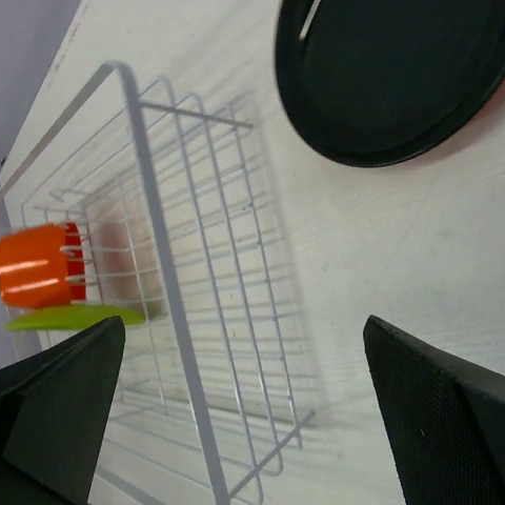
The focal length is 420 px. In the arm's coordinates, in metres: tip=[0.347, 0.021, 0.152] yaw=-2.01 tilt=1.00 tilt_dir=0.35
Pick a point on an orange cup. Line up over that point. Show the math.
Orange cup: at (37, 258)
Spot straight below the gripper: (419, 252)
Error right in the picture ≈ -0.359 m
Error up in the picture ≈ -0.050 m
Picture right, in the arm's axes = (cos(yaw), sin(yaw)) = (cos(-2.01), sin(-2.01)) = (-0.425, -0.905)
Picture up, in the arm's axes = (-sin(yaw), cos(yaw)) = (0.905, -0.425)
Move = error right × picture right + error up × picture up = -0.359 × (-0.425, -0.905) + (-0.050) × (0.905, -0.425) = (0.107, 0.346) m
Target = tip + move = (0.347, 0.021) + (0.107, 0.346) = (0.454, 0.367) m
Distance to move = √(0.107² + 0.346²) = 0.362 m
Lined up already (within 0.02 m)? 0.362 ≥ 0.02, so no
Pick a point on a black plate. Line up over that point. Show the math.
Black plate: at (385, 78)
Spot straight below the gripper: (419, 252)
Error right in the picture ≈ -0.022 m
Error up in the picture ≈ 0.097 m
Picture right, in the arm's axes = (cos(yaw), sin(yaw)) = (cos(-2.01), sin(-2.01)) = (-0.425, -0.905)
Picture up, in the arm's axes = (-sin(yaw), cos(yaw)) = (0.905, -0.425)
Move = error right × picture right + error up × picture up = -0.022 × (-0.425, -0.905) + 0.097 × (0.905, -0.425) = (0.097, -0.021) m
Target = tip + move = (0.347, 0.021) + (0.097, -0.021) = (0.444, 0.000) m
Distance to move = √(0.097² + (-0.021)²) = 0.099 m
Lined up already (within 0.02 m)? 0.099 ≥ 0.02, so no
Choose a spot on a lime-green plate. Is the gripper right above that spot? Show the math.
Lime-green plate: at (66, 316)
Spot straight below the gripper: (419, 252)
Error right in the picture ≈ -0.293 m
Error up in the picture ≈ -0.098 m
Picture right, in the arm's axes = (cos(yaw), sin(yaw)) = (cos(-2.01), sin(-2.01)) = (-0.425, -0.905)
Picture up, in the arm's axes = (-sin(yaw), cos(yaw)) = (0.905, -0.425)
Move = error right × picture right + error up × picture up = -0.293 × (-0.425, -0.905) + (-0.098) × (0.905, -0.425) = (0.036, 0.307) m
Target = tip + move = (0.347, 0.021) + (0.036, 0.307) = (0.383, 0.328) m
Distance to move = √(0.036² + 0.307²) = 0.309 m
Lined up (within 0.02 m)? 0.309 ≥ 0.02, so no
